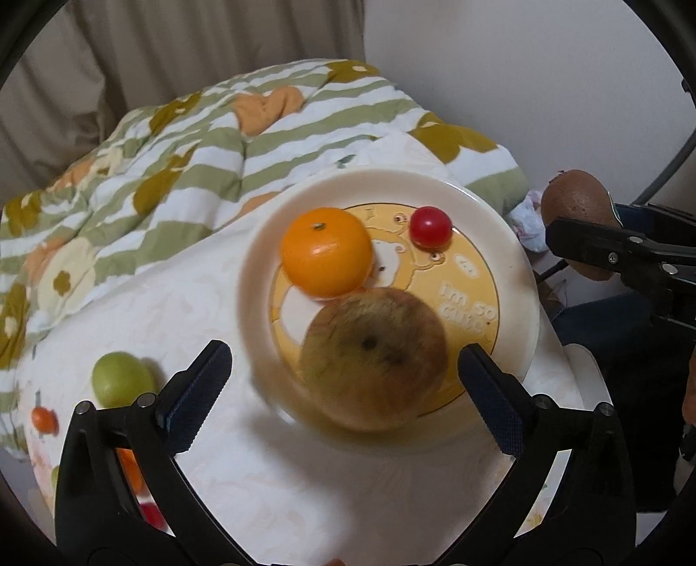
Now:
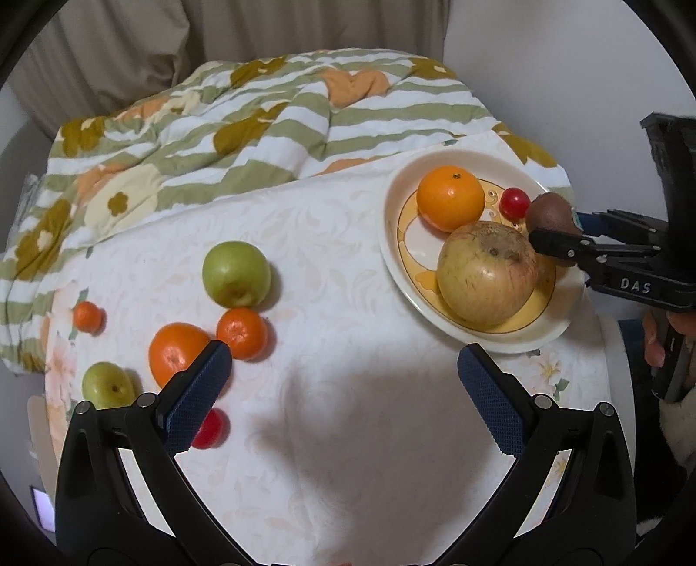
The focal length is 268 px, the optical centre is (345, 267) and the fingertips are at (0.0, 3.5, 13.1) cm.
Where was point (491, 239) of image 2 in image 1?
[363, 326]
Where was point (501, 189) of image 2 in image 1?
[412, 210]
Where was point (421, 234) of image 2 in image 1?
[301, 305]
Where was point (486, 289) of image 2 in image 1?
[351, 409]
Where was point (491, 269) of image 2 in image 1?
[354, 383]
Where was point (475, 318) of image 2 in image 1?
[354, 430]
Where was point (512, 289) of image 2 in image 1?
[391, 409]
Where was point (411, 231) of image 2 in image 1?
[288, 303]
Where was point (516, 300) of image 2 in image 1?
[403, 415]
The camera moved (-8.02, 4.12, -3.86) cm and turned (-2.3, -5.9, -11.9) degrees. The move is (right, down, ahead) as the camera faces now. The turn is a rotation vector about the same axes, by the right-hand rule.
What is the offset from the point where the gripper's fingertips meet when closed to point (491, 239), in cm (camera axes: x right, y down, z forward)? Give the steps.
Match in image 1: (363, 326)
Lens distortion: too large to triangulate
Depth ≈ 14.9 cm
Right of the camera ≈ 9.1 cm
Down from the camera ≈ -1.7 cm
Offset = (right, down, depth) - fingertips = (9.1, -1.7, 14.9) - (0.0, 3.5, 13.1) = (9.1, -5.2, 1.8) cm
Is that point where the fingertips would close? no
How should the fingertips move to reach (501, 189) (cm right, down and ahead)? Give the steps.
Match in image 1: (412, 210)
Lens distortion: too large to triangulate
Depth ≈ 23.9 cm
Right of the camera ≈ 16.4 cm
Down from the camera ≈ -8.1 cm
Offset = (right, down, depth) - fingertips = (16.4, -8.1, 23.9) - (0.0, 3.5, 13.1) = (16.4, -11.6, 10.8) cm
Is that point where the fingertips would close? no
